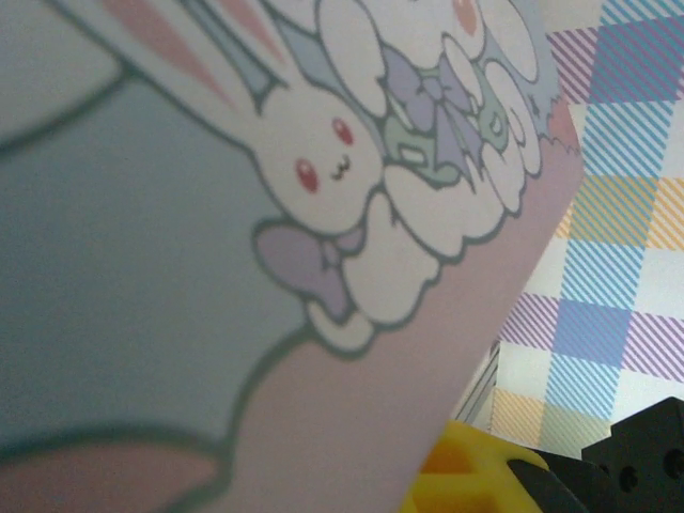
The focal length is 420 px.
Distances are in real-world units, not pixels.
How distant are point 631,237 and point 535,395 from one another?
0.280m

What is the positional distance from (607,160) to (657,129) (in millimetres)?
58

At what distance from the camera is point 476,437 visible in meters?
0.069

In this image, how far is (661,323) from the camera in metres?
0.540

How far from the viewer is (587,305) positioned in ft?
1.912

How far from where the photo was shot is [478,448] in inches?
2.60

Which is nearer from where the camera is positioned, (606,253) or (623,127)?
(623,127)

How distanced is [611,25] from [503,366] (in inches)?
19.23

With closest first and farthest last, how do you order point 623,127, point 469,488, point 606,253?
point 469,488 → point 623,127 → point 606,253

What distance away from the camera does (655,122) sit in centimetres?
49.1

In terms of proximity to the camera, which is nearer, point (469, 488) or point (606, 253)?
point (469, 488)

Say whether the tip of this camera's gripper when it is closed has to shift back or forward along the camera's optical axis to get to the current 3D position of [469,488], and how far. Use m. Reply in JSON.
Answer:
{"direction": "back", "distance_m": 0.036}

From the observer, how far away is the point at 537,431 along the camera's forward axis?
0.671 meters

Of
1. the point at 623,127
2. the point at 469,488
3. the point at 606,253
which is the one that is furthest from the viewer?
the point at 606,253

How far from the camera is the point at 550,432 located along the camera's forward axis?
0.659m

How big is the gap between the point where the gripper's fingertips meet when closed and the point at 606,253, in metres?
0.586

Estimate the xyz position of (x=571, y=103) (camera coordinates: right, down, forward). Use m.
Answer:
(0.302, -0.199, 0.534)

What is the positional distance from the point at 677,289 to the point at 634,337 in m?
0.082

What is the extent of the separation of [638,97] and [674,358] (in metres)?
0.335

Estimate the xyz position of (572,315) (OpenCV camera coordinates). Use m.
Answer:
(0.339, 0.083, 0.597)

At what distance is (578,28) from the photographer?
509 mm

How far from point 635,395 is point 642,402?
0.039 feet

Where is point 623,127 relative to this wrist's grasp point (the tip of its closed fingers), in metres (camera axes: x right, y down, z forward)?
(0.353, -0.195, 0.417)

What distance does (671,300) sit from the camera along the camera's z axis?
1.728ft

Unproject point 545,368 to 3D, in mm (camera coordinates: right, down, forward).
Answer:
(320, 169, 637)
